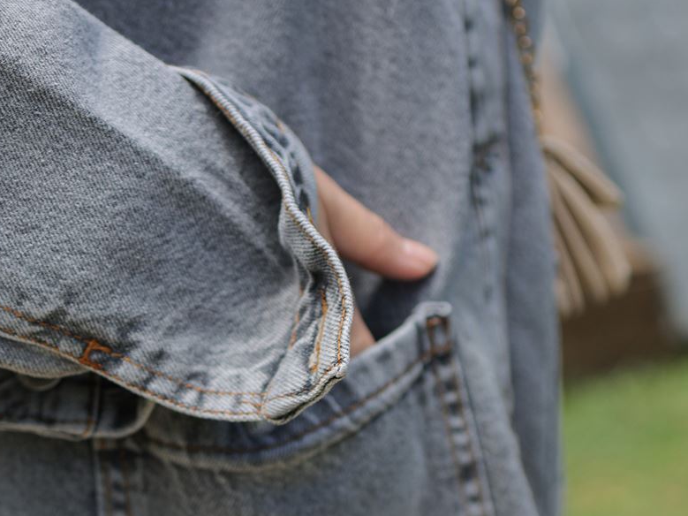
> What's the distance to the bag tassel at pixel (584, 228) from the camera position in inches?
46.7 inches
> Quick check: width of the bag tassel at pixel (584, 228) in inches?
1.3 inches
